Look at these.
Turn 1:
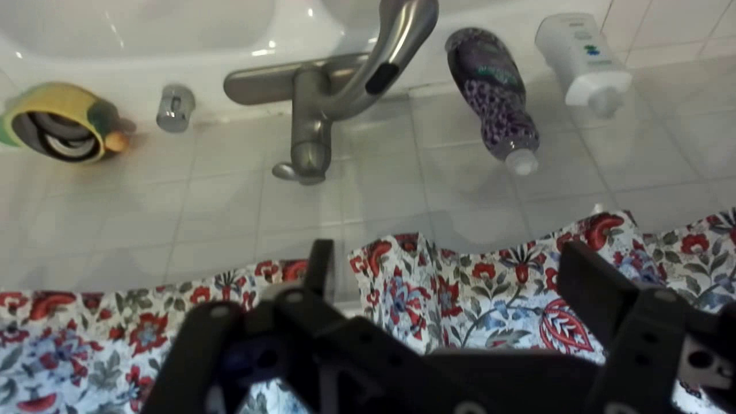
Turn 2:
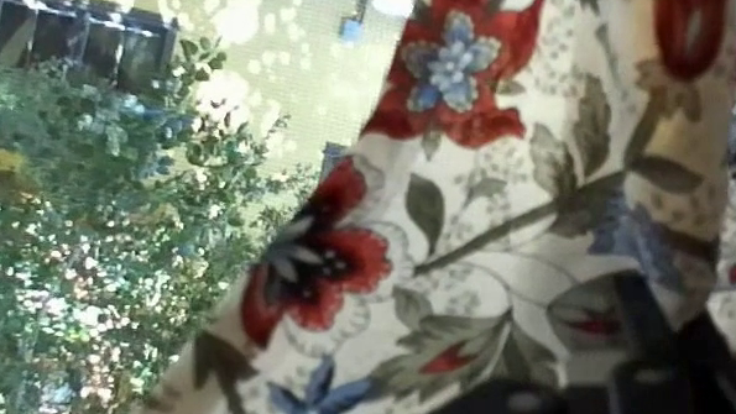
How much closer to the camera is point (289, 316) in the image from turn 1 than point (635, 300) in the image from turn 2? 41 mm
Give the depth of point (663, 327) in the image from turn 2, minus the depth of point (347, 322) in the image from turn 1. 41 mm
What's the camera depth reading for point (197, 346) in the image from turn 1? approximately 95 mm
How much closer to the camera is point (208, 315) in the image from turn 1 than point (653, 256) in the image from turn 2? 50 mm
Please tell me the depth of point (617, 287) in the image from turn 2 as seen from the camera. approximately 158 mm
